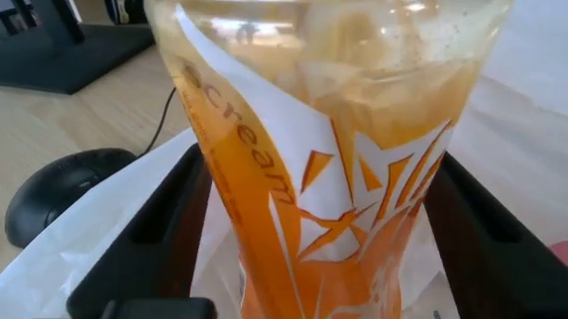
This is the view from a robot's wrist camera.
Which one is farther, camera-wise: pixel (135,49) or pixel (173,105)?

pixel (135,49)

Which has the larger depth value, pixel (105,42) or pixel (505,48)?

pixel (105,42)

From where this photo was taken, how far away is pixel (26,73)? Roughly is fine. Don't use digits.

thirty-seven centimetres

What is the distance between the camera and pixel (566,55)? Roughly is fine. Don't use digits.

twenty-seven centimetres

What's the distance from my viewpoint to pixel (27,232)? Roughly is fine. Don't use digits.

twenty centimetres

